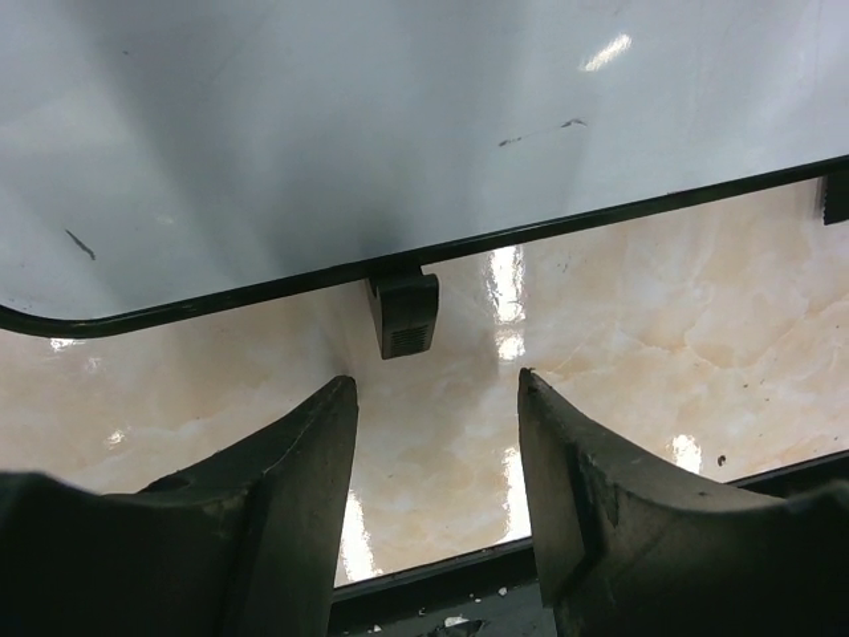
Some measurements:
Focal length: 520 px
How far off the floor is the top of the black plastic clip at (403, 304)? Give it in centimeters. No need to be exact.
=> 2cm
